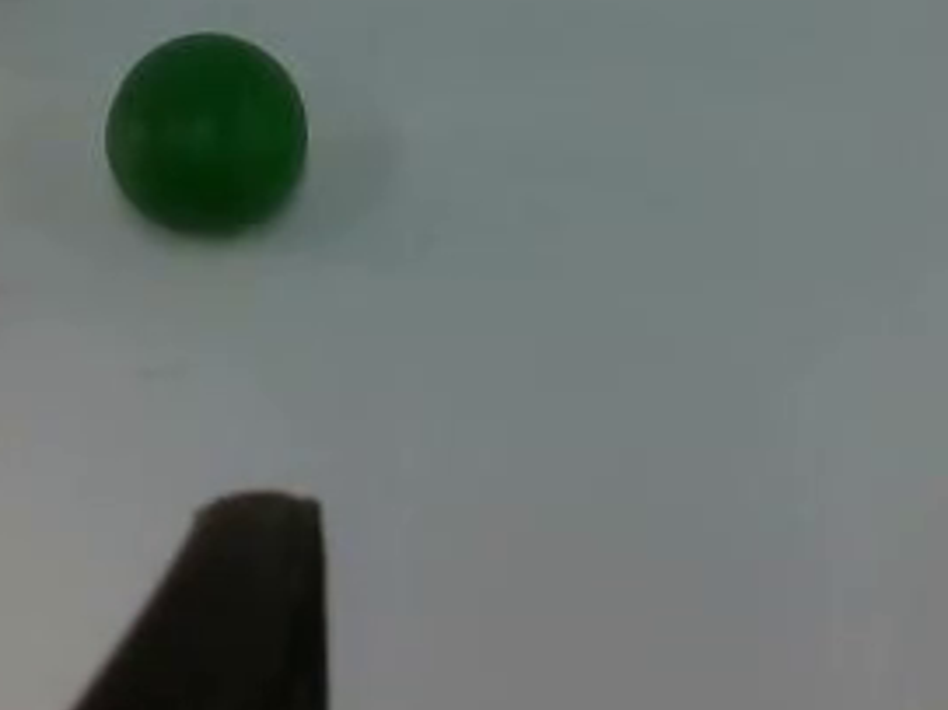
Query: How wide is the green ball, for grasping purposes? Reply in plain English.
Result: The green ball is approximately 0.043 metres in width.
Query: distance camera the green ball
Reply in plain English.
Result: Judging by eye, the green ball is 0.449 metres from the camera.
